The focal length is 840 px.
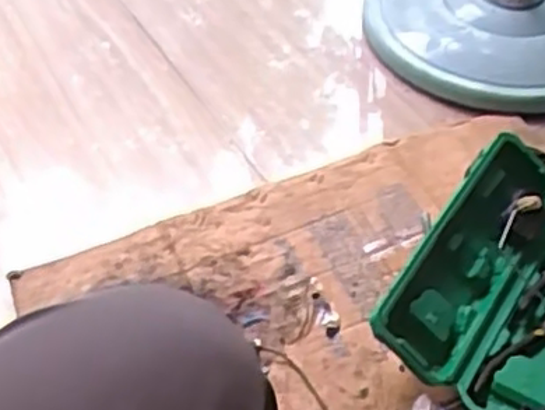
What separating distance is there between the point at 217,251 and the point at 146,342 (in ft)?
1.773

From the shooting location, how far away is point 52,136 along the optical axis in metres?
1.037

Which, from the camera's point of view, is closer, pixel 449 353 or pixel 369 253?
pixel 449 353

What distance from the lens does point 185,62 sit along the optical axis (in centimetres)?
111.9

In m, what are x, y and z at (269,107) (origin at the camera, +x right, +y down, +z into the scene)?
(-0.004, -0.125, 1.072)

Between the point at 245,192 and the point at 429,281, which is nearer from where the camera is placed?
the point at 429,281

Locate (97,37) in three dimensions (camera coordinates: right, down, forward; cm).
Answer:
(-23.6, -22.7, 114.6)

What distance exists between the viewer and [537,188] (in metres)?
0.856

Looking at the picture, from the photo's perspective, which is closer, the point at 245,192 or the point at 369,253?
the point at 369,253

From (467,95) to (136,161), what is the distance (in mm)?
420

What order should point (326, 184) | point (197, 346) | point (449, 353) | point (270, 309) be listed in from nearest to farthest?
point (197, 346)
point (449, 353)
point (270, 309)
point (326, 184)

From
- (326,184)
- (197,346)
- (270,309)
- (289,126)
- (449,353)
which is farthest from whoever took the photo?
(289,126)

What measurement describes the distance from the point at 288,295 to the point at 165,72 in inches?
15.49

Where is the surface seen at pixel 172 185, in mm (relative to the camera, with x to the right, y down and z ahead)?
(-117, -23, 994)

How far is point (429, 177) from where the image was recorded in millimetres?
952

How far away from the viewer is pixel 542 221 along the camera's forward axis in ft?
2.789

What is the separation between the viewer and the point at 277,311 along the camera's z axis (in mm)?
848

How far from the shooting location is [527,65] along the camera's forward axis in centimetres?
108.2

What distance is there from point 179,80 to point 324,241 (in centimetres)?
31.8

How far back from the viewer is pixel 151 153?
1.007m

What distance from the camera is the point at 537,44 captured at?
108.7 cm

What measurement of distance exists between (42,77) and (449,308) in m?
0.629

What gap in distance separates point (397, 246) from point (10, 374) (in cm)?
59.1
